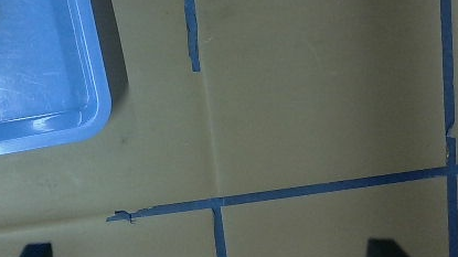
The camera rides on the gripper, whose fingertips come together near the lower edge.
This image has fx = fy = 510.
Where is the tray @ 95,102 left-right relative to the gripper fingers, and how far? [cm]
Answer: About 8.1 cm to the left, I think.
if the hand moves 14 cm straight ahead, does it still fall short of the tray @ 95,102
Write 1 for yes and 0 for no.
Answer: 1
